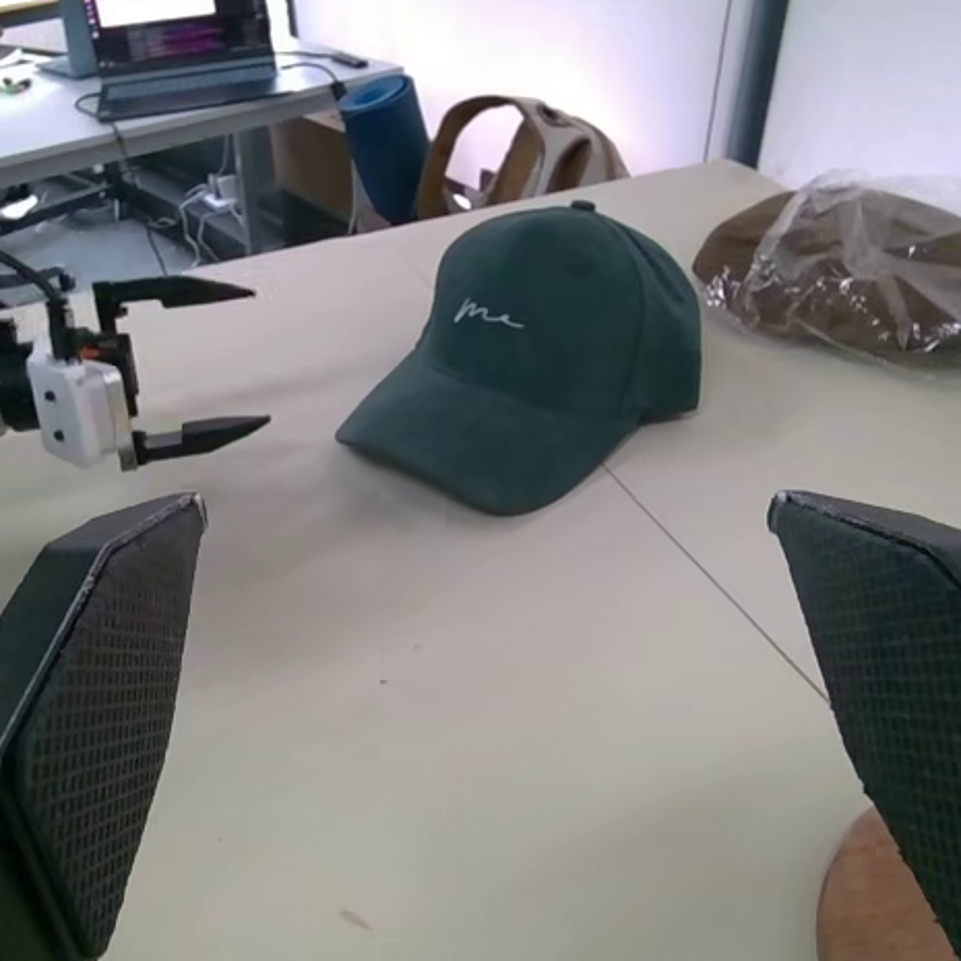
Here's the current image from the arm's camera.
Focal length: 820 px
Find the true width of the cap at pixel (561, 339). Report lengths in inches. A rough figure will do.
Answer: About 6 in
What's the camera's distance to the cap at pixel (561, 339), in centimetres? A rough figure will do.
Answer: About 48 cm
